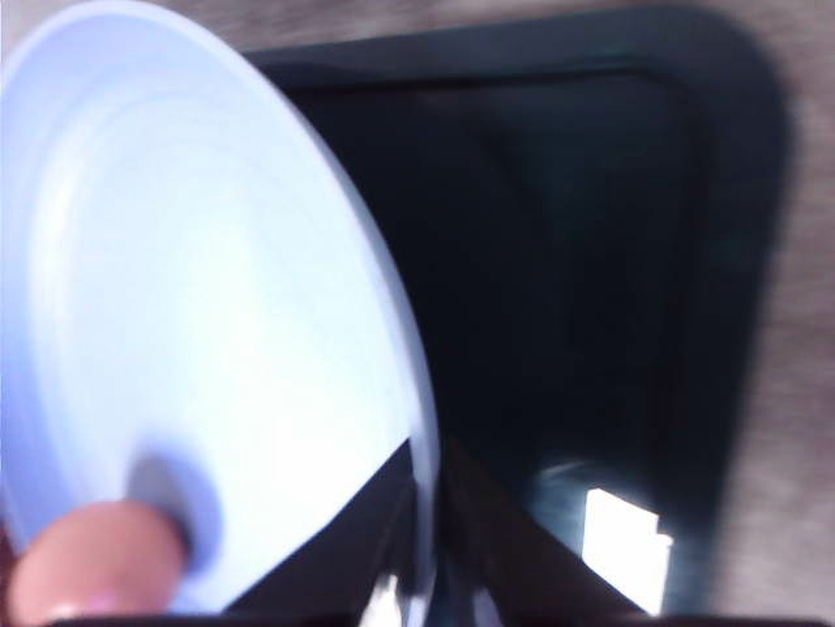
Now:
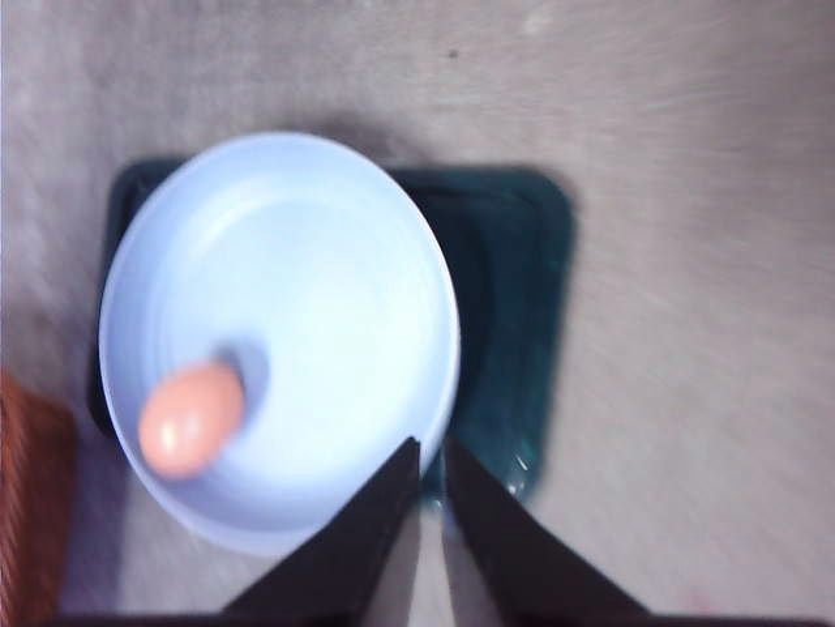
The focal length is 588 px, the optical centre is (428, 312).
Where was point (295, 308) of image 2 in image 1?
[208, 333]
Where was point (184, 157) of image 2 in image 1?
hidden
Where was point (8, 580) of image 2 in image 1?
out of view
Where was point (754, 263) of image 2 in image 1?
out of view
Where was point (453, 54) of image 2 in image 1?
out of view
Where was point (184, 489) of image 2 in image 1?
hidden
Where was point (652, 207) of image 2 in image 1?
out of view
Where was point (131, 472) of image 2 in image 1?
hidden
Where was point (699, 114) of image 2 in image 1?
out of view
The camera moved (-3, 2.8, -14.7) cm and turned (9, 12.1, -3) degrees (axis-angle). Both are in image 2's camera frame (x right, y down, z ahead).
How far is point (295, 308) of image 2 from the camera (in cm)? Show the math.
Same point in image 1: (208, 333)
Lens distortion: small
Corrected for the turn = (208, 333) rotated by (-9, -12.1, 3) degrees = (42, 418)
Disparity in x = 42 - 295 = -253 px
Pixels from centre = 42 - 428 = -386 px
Depth = (focal length * move right - pixels from centre * move ahead) / disparity = (588 * (-3) - (-386) * (-14.7)) / (-253) = (-1764 - 5674.2) / (-253) = -7438.2 / (-253) = 29.4 cm
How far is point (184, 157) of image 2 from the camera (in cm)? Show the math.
Same point in image 1: hidden, so can't triangulate
Depth by eye ≈ 32.9 cm
